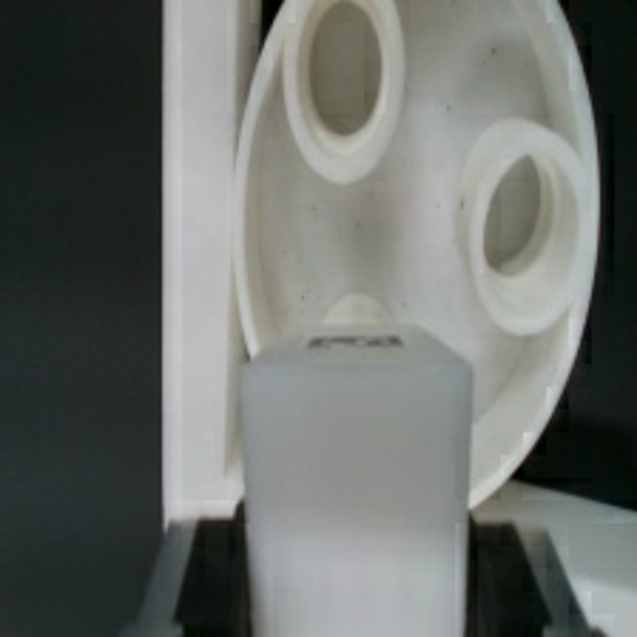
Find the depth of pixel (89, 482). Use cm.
18.4 centimetres
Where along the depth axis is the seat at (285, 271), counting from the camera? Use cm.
15.1 centimetres
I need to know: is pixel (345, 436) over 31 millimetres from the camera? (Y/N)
Y
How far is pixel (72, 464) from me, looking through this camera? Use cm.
18.3 centimetres
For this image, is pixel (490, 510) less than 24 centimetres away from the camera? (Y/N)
Y
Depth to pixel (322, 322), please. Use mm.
154 millimetres
